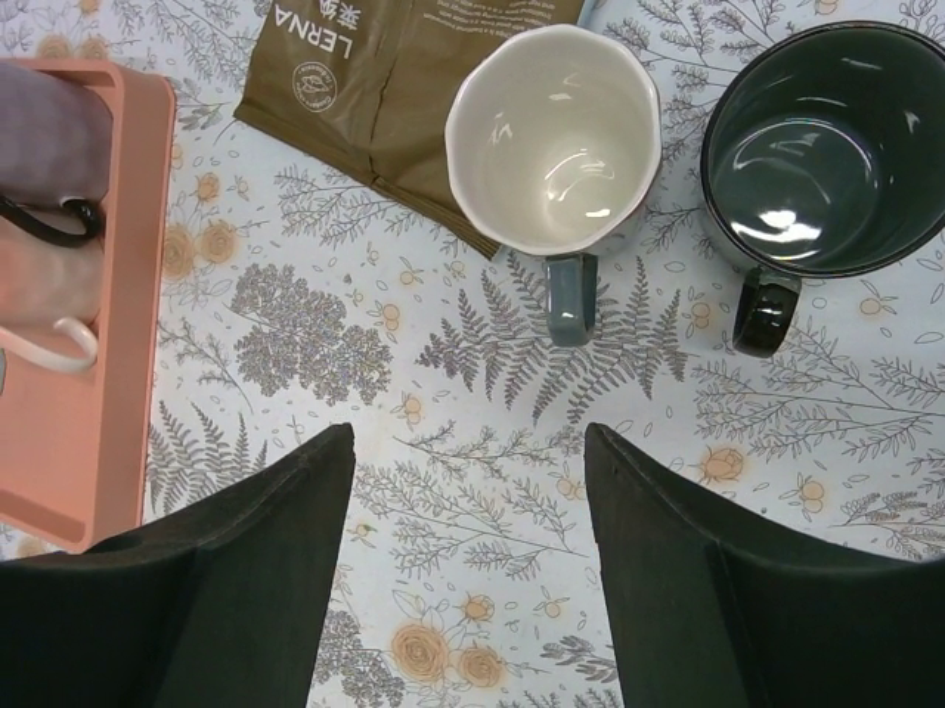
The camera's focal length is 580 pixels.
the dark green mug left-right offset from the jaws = 16.9 centimetres right
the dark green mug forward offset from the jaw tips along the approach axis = 17.0 centimetres
